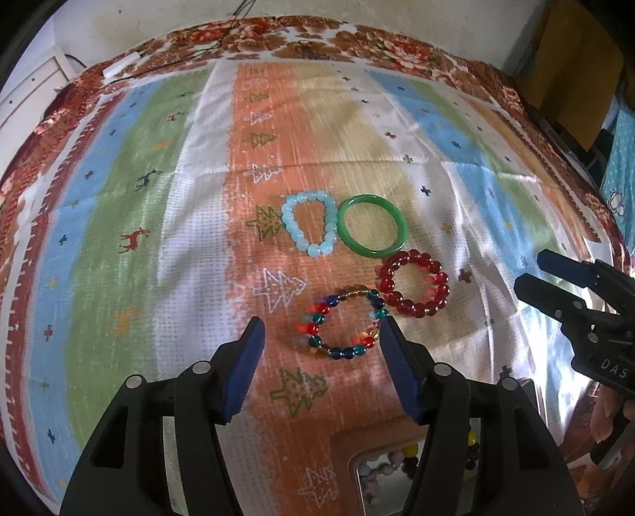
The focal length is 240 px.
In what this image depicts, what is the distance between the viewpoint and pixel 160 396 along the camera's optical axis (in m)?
0.061

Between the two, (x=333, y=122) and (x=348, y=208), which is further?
(x=333, y=122)

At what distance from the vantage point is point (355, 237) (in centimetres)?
22.6

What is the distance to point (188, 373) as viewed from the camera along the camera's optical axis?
0.226 feet

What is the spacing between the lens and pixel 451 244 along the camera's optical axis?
0.241 m

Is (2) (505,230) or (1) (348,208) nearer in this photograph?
(1) (348,208)

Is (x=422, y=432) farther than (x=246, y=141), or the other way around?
(x=246, y=141)

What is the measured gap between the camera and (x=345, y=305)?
194 millimetres

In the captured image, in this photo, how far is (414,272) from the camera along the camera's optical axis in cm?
21.8

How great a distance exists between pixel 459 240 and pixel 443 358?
5.35 inches

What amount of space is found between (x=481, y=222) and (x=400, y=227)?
0.438 feet

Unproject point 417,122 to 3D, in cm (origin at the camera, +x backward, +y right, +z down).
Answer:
(-36.2, 17.2, -25.0)

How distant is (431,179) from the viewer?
0.285 metres

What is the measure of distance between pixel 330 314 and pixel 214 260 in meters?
0.105

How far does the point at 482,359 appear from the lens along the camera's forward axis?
17.9 centimetres

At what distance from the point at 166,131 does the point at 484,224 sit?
1.523 ft

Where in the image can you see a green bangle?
(373, 254)

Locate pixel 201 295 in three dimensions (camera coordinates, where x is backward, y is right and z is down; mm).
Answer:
(-175, -95, 26)
